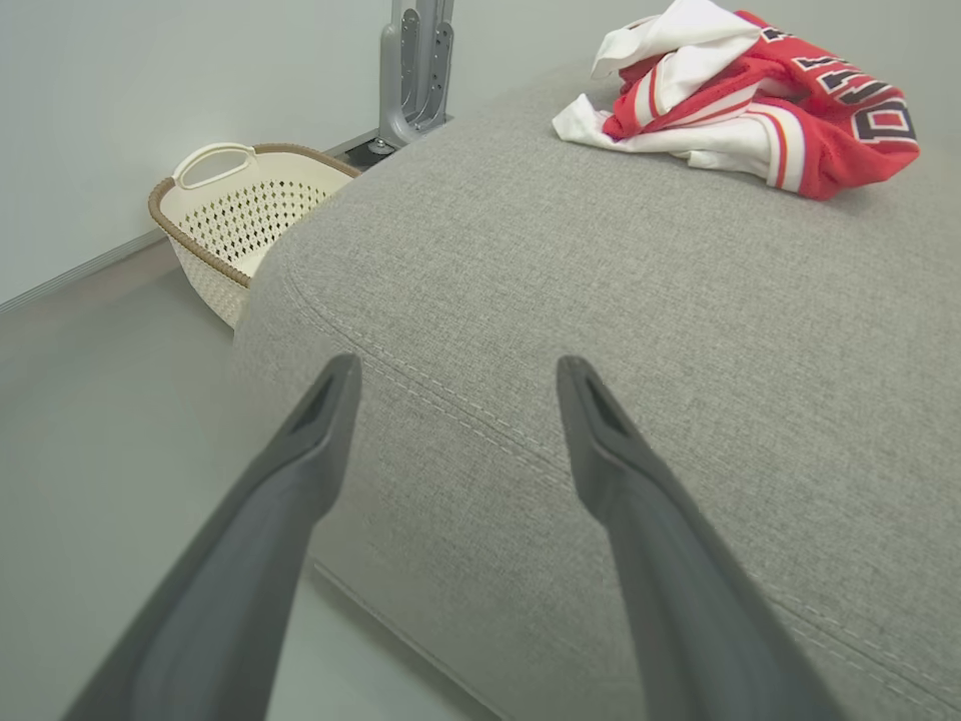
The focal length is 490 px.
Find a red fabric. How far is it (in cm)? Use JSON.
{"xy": [858, 141], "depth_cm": 25.1}
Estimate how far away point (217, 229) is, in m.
0.658
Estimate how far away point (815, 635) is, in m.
0.155
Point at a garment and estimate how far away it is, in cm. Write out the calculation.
Position in the image: (743, 101)
Opposite edges: (595, 60), (914, 135)
Apparent span = √((914 - 595)² + (135 - 60)²) = 328 px
Real span ≈ 18.3 cm
Depth = focal length × real span / apparent span = 490 × 18.3 / 328 = 27.3 cm
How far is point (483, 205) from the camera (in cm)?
25.3
